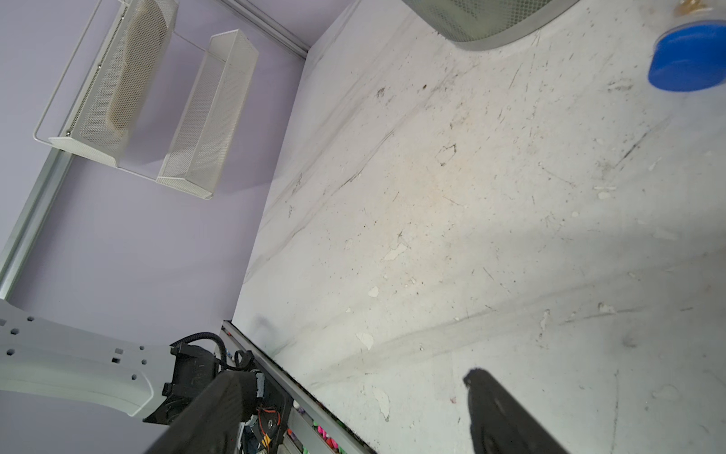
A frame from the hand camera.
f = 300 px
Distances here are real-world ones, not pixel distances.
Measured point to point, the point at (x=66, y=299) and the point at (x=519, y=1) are eighty-two centimetres apart.
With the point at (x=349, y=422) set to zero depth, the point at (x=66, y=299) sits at twenty-five centimetres.
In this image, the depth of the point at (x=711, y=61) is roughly fifteen centimetres.
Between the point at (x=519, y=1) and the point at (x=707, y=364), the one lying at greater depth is the point at (x=519, y=1).
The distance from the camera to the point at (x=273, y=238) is sixty-three centimetres.
